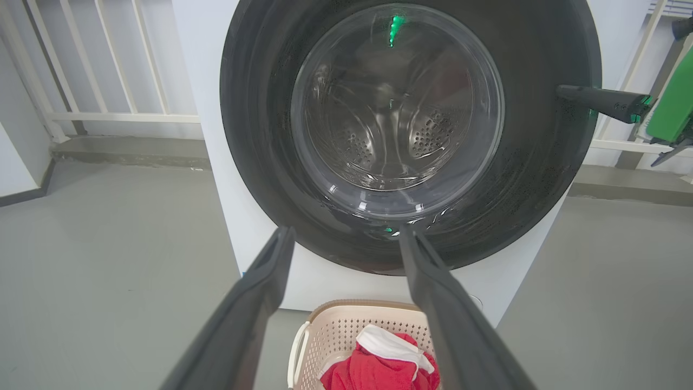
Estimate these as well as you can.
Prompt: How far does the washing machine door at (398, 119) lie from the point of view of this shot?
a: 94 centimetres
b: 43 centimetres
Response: b

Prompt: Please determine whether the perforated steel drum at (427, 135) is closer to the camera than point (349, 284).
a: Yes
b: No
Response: a

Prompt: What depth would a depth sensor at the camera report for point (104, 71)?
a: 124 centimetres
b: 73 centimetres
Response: a

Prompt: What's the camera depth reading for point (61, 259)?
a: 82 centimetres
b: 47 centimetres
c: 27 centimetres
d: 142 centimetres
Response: a

